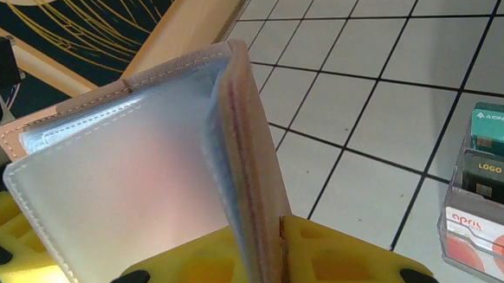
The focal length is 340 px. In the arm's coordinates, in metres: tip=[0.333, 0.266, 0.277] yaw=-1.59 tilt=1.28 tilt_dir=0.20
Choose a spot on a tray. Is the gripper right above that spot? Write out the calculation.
Tray: pixel (445, 230)
Going straight down, the gripper lands: below the picture
Error right in the picture ≈ 0.012 m
Error up in the picture ≈ 0.073 m
Picture right, in the arm's axes = (cos(yaw), sin(yaw)) = (cos(-1.59), sin(-1.59)) = (-0.019, -1.000)
Picture up, in the arm's axes = (-sin(yaw), cos(yaw)) = (1.000, -0.019)
Move = error right × picture right + error up × picture up = 0.012 × (-0.019, -1.000) + 0.073 × (1.000, -0.019) = (0.073, -0.013) m
New position = tip + move = (0.333, 0.266) + (0.073, -0.013) = (0.406, 0.253) m
Length of the move = √(0.073² + (-0.013)²) = 0.074 m
Lined up (within 0.02 m)? 0.074 ≥ 0.02, so no
